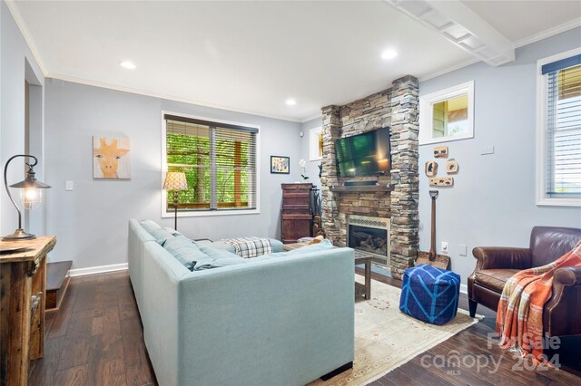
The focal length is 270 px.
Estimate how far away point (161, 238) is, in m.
2.271
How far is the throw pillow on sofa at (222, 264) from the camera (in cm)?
137.5
